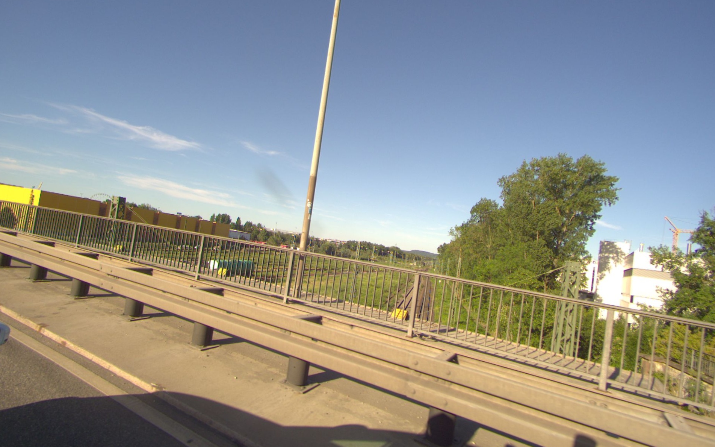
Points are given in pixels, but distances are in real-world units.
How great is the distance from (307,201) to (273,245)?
3.41 feet

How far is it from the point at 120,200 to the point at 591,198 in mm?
84552

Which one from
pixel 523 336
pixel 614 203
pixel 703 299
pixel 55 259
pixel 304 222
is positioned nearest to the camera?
pixel 55 259

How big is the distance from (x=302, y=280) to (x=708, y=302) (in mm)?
28954

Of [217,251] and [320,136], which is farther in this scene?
[217,251]

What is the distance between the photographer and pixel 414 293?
5.64 metres

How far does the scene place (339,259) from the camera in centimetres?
634

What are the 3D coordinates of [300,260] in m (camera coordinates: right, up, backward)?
(-1.09, -0.68, -7.02)

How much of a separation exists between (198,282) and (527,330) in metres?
41.3

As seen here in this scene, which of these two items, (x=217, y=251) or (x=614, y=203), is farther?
(x=614, y=203)

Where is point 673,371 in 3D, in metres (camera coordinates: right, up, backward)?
(17.01, -7.68, -19.72)

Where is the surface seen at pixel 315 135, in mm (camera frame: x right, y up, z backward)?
(-822, 1652, -7306)

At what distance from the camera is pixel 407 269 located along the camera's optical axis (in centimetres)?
571

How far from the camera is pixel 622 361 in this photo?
40.8 m

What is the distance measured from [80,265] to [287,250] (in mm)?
3139

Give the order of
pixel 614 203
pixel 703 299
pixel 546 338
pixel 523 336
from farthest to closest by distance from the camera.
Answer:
1. pixel 614 203
2. pixel 523 336
3. pixel 546 338
4. pixel 703 299

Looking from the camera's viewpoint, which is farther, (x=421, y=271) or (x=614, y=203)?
(x=614, y=203)

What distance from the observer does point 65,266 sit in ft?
15.9

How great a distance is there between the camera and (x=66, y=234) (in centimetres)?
1075

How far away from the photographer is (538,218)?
76.7m

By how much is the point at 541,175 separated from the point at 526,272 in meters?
44.3

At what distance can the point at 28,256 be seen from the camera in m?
5.41

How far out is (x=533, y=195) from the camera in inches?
3130
